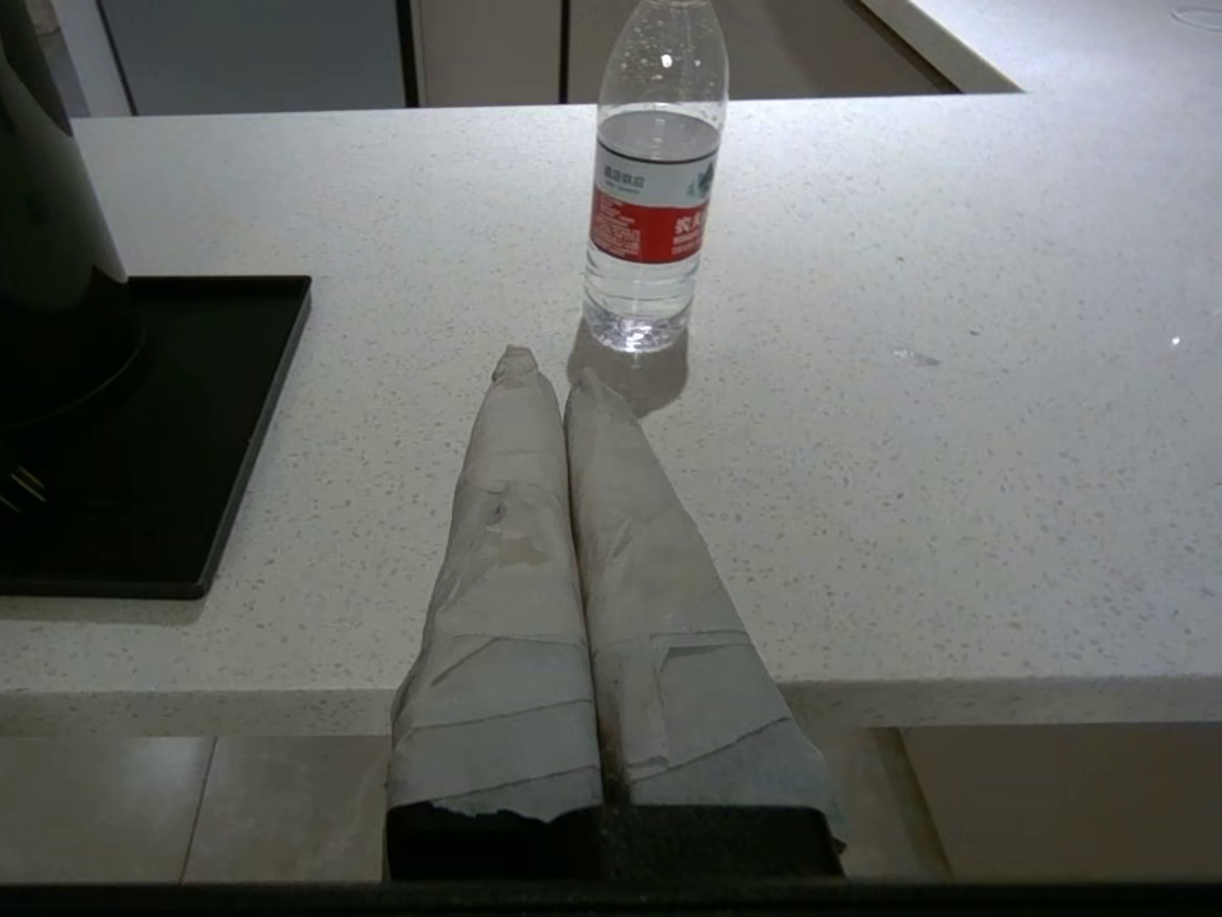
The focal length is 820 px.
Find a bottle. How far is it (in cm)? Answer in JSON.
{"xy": [654, 190], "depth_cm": 40.3}
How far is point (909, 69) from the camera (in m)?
0.968
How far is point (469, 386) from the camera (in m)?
0.449
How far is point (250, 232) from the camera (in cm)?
57.2
